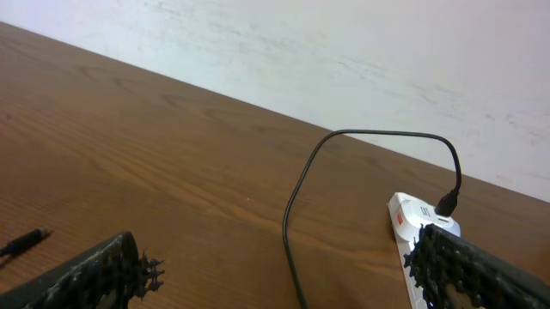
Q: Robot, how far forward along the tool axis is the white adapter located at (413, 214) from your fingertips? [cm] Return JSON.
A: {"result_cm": 19.8}
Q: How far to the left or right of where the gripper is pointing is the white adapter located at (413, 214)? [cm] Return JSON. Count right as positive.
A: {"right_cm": 16.6}
